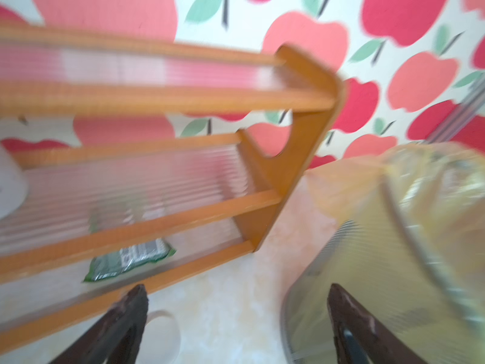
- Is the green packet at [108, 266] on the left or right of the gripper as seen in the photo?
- left
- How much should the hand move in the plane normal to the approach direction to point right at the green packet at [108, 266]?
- left: 18.5cm, then down: 14.5cm
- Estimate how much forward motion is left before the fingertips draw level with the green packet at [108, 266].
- ~14.2cm
